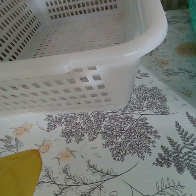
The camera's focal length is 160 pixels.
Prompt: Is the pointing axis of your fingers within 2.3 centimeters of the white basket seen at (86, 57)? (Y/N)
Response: N

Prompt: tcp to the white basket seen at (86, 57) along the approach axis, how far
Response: 2.4 centimeters

